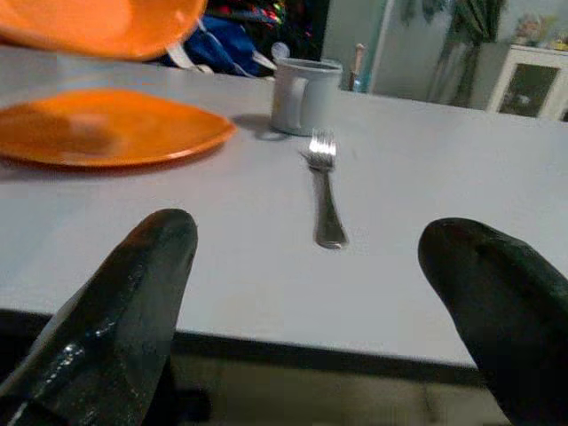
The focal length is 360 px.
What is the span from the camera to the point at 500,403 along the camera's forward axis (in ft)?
0.244

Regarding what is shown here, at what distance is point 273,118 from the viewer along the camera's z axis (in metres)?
0.459

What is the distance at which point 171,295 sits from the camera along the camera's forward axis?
0.267 ft

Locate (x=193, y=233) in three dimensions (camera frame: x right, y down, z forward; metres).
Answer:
(-0.025, 0.006, 0.098)

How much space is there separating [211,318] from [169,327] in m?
0.100

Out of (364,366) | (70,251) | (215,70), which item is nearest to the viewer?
(364,366)

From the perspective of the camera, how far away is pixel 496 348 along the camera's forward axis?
7.6cm

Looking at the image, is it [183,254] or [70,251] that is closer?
[183,254]

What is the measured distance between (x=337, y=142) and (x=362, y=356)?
32.8cm

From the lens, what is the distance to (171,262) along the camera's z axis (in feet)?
0.264

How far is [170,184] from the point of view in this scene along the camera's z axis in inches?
11.65

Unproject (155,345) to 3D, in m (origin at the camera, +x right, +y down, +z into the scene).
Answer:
(-0.026, 0.027, 0.072)

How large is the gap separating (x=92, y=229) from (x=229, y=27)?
0.815 m

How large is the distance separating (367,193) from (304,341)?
0.609 feet

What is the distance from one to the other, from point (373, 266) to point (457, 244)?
14.6 centimetres

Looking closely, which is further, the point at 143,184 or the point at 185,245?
the point at 143,184

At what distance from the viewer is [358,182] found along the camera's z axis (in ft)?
1.139

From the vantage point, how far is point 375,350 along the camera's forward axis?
0.172 m

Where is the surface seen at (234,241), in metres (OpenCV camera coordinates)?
(-0.033, 0.021, 0.235)

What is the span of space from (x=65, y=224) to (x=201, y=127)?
217 millimetres

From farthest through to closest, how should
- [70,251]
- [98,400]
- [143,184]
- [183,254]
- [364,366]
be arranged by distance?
1. [143,184]
2. [70,251]
3. [364,366]
4. [183,254]
5. [98,400]

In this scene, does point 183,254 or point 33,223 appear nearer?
point 183,254

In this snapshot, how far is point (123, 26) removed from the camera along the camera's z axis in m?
0.268
